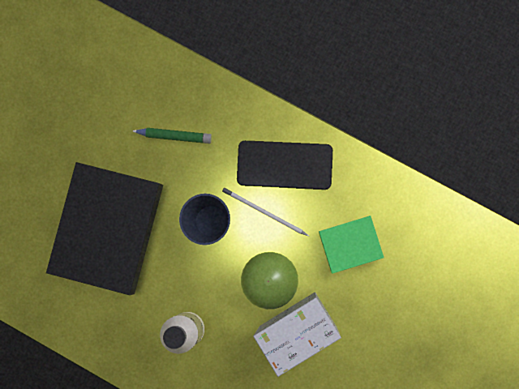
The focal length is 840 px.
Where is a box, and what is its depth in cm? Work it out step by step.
Location: (105, 228)
Endpoints: (89, 284), (119, 172)
Size in the image = sqrt((119 - 89)^2 + (284 - 172)^2) = 116 px
Physical size: about 17.0 cm
Depth = focal length * physical size / size in the image = 840 * 17.0 / 116 = 123.1 cm
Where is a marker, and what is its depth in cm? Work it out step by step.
Location: (175, 135)
Endpoints: (133, 131), (211, 139)
Size in the image = sqrt((211 - 133)^2 + (139 - 131)^2) = 78 px
Physical size: about 12.0 cm
Depth = focal length * physical size / size in the image = 840 * 12.0 / 78 = 129.2 cm
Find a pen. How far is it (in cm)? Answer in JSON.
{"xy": [264, 211], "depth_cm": 124.4}
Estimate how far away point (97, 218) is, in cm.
122.8
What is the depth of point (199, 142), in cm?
125.4
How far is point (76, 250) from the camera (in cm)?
122.7
